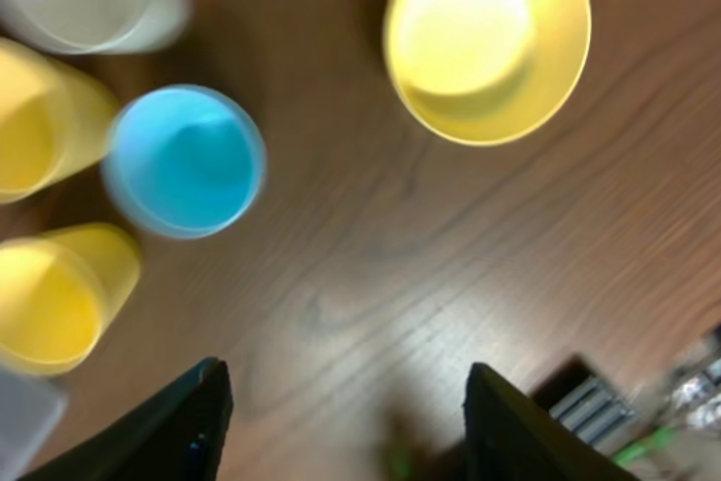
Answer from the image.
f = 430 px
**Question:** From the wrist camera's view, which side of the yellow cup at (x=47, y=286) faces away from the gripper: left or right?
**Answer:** Left.

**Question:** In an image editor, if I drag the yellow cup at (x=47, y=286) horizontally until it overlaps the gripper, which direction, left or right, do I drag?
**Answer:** Right.

